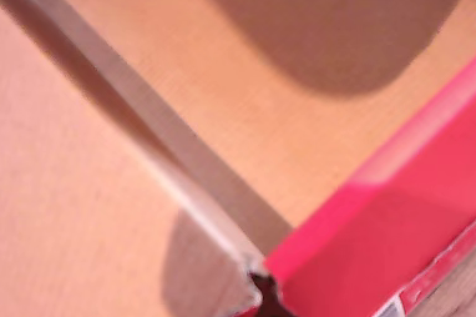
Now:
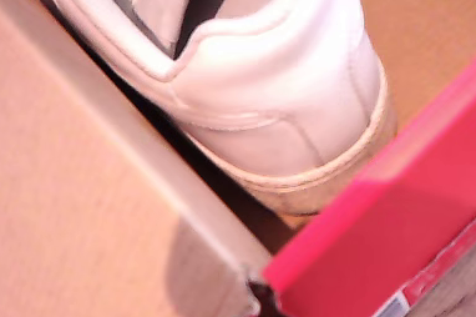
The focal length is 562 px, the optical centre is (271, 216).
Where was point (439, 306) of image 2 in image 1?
[435, 314]
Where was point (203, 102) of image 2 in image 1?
moved
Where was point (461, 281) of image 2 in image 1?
[457, 289]
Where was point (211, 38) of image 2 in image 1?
moved
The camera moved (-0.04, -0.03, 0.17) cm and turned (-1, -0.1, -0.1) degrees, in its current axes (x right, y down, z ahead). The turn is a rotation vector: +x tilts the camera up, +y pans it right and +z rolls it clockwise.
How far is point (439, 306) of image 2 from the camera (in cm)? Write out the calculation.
In image 1: (435, 314)
Lens distortion: small
Corrected for the turn = (435, 314) rotated by (1, 0.1, 0.1) degrees = (435, 304)
Parallax in x = 435 − 439 = -4 px, too small to triangulate
Estimated depth ≈ 20.6 cm
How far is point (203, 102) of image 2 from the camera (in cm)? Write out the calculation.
In image 1: it moved, so can't triangulate
Estimated depth ≈ 14.9 cm
